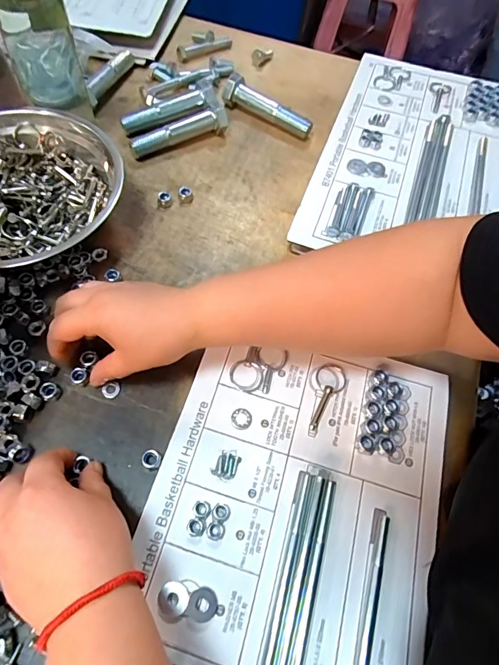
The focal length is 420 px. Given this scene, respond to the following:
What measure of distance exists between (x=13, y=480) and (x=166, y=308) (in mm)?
161

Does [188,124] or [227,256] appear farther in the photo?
[188,124]

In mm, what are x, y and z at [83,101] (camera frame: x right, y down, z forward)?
(-199, -275, 493)

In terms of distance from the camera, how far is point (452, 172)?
0.524 metres

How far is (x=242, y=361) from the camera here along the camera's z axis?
15.51 inches

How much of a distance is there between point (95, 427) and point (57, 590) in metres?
0.147

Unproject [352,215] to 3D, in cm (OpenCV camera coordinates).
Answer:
(10.9, -12.6, 46.6)

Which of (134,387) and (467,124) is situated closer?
(134,387)

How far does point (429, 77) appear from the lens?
0.621 m

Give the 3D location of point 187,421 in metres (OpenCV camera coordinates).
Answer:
(-0.055, 0.078, 0.365)

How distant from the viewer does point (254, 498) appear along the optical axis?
34.1 cm

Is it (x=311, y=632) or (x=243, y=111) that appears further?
(x=243, y=111)

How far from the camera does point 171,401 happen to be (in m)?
0.375

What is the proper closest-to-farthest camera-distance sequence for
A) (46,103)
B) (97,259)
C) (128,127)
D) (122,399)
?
1. (122,399)
2. (97,259)
3. (46,103)
4. (128,127)

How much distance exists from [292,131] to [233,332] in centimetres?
35.6

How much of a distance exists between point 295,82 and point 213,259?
0.349 meters

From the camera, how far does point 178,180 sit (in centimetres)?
50.9

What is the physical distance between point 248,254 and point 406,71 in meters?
0.397

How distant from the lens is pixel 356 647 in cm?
30.5

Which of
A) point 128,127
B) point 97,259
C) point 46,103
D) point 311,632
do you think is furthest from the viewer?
point 128,127

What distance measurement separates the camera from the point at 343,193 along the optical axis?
0.496 meters

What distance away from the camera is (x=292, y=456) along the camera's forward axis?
0.361 metres

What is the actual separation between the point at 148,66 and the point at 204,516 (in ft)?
1.966
